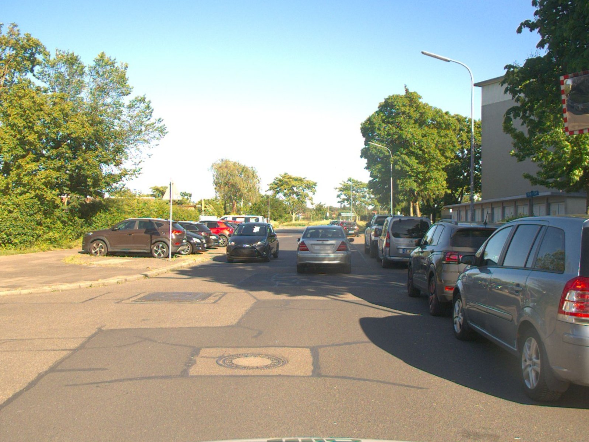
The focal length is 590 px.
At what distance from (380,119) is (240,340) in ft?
183

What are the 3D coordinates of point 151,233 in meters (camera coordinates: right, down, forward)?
(-6.10, 0.52, 25.19)

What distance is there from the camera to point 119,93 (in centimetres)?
3317

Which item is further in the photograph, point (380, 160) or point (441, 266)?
point (380, 160)

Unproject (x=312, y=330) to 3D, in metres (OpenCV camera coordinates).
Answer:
(0.25, 1.47, 8.36)

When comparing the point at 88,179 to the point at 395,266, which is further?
the point at 88,179

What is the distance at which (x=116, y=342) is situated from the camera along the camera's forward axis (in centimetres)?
756

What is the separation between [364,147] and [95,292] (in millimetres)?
55795

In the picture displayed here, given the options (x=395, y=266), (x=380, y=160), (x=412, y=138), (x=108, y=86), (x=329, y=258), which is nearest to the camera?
(x=329, y=258)

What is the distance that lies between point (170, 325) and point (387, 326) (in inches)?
128

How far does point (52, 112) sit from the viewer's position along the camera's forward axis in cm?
2689

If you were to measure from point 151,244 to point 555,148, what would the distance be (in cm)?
1616

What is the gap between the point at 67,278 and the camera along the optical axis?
51.5 feet

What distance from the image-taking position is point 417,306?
11.1 m

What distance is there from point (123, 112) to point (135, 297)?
69.8 feet

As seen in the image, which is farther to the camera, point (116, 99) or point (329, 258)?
point (116, 99)

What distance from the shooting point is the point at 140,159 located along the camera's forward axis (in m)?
33.3

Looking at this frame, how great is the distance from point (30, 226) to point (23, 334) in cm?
1900

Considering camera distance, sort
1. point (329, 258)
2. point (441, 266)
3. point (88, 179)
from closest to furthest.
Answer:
1. point (441, 266)
2. point (329, 258)
3. point (88, 179)

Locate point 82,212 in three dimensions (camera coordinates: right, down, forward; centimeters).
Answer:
(-1170, -44, 3258)

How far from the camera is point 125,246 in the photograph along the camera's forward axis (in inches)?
991

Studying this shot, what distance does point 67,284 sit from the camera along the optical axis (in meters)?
14.3

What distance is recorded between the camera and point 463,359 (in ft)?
22.2
